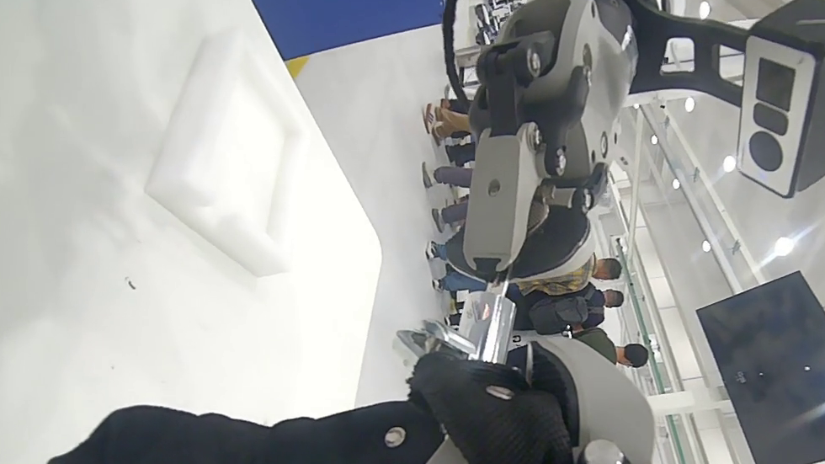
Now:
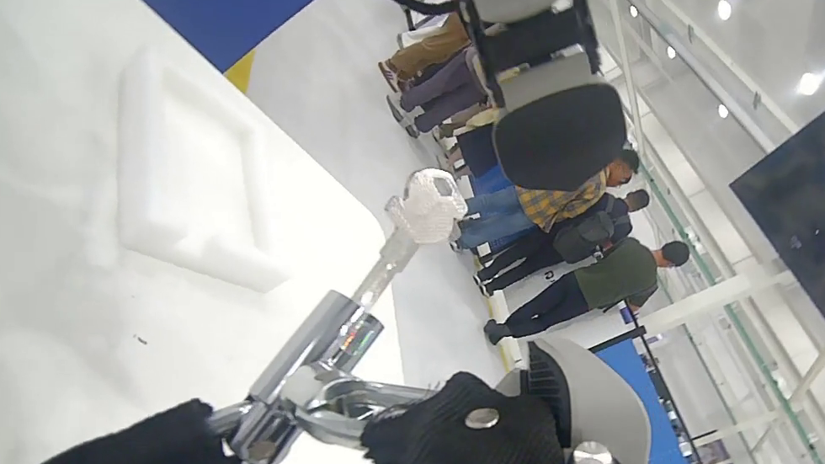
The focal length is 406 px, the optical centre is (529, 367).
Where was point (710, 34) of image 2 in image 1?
[711, 180]
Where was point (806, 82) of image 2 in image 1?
[781, 244]
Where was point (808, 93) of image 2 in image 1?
[780, 254]
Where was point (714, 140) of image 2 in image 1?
[692, 268]
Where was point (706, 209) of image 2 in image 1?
[672, 324]
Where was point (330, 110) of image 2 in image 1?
[365, 128]
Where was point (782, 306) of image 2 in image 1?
[717, 430]
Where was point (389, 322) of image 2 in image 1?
[361, 340]
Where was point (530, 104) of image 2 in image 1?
moved
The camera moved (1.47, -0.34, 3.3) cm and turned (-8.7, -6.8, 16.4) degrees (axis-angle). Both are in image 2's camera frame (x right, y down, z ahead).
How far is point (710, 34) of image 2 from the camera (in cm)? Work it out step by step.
Match in image 1: (711, 180)
Lens distortion: too large to triangulate
Depth ≈ 429.7 cm
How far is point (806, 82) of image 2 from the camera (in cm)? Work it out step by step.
Match in image 1: (781, 244)
Lens distortion: too large to triangulate
Depth ≈ 362.7 cm
